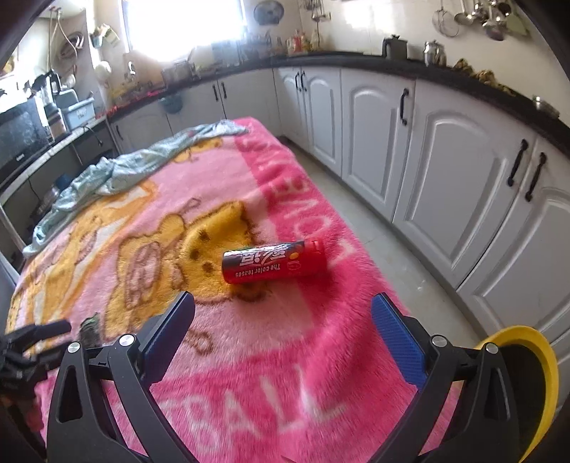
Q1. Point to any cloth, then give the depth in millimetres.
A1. <135, 171>, 412 millimetres

